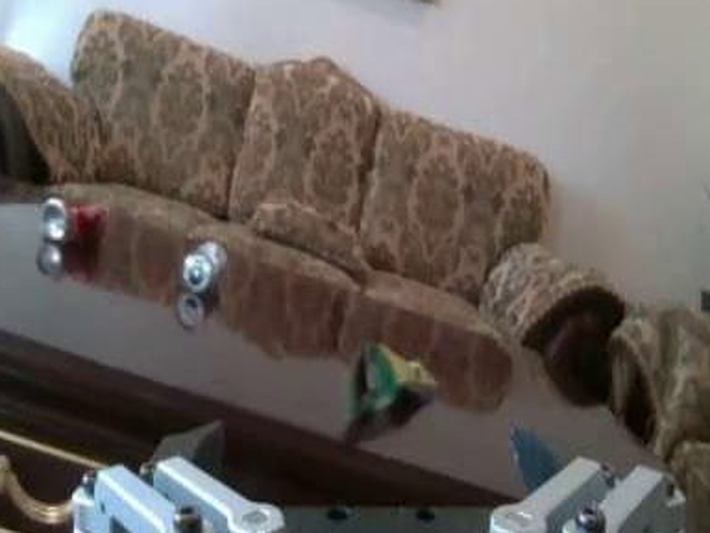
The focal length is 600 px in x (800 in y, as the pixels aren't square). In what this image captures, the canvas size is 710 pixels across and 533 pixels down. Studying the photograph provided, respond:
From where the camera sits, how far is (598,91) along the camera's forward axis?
9.159 ft

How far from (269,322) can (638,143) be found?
2.373 m

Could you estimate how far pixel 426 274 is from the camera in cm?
245.4

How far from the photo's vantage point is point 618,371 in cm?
185.3

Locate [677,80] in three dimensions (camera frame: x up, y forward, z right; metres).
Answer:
(0.653, 2.790, 1.499)

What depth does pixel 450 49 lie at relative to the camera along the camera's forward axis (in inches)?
108.76

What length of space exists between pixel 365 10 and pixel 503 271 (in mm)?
1115

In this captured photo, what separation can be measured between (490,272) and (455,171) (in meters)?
0.346

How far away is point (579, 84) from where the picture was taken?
2.787 m

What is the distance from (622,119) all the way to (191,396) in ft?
8.640

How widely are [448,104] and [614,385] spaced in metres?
1.293

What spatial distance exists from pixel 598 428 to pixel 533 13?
6.608 ft

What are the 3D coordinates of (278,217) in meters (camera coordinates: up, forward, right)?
(0.131, 2.033, -0.265)

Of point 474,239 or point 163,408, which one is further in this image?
point 474,239

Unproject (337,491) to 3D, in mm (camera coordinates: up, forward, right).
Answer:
(-199, 716, -22)

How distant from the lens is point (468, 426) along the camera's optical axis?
896 mm

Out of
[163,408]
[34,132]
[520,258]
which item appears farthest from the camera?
[520,258]

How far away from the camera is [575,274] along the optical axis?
1914 mm

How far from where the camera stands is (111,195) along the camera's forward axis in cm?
201.2

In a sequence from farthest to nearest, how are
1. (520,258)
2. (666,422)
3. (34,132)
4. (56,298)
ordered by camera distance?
1. (520,258)
2. (34,132)
3. (666,422)
4. (56,298)

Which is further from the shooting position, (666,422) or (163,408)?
(666,422)

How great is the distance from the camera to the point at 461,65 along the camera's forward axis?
9.093 ft

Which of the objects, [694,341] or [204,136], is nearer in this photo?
[694,341]
